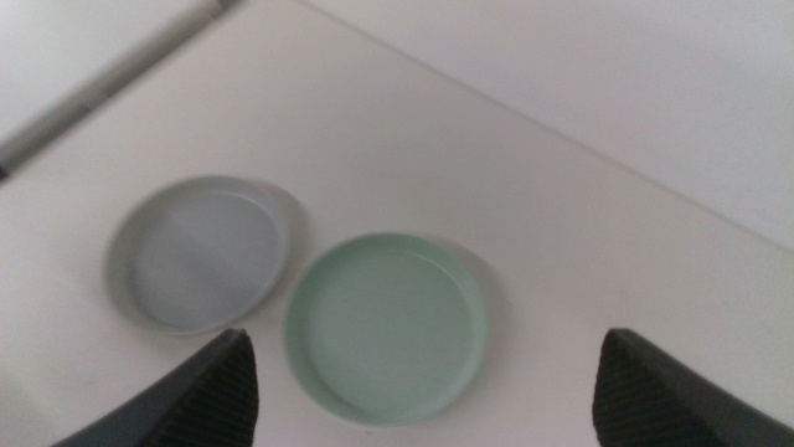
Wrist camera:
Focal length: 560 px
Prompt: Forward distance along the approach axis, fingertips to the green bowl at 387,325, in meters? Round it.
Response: 0.36

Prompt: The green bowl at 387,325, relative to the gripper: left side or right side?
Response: left

